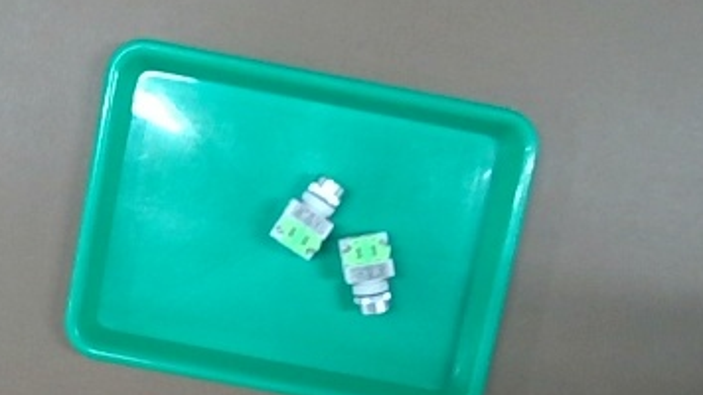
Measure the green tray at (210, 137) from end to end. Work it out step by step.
Real span ≈ 33.6 cm
Opposite edges: (89, 192), (508, 272)
Span in pixels = sqrt((508 - 89)^2 + (272 - 192)^2) = 427 px
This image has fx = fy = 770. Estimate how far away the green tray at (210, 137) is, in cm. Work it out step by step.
Depth = focal length * real span / span in pixels = 770 * 33.6 / 427 = 60.6 cm
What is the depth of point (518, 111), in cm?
59.1
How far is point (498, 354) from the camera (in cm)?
63.3
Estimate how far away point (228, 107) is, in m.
0.609
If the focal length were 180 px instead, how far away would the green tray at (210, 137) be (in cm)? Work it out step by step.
Depth = focal length * real span / span in pixels = 180 * 33.6 / 427 = 14.2 cm
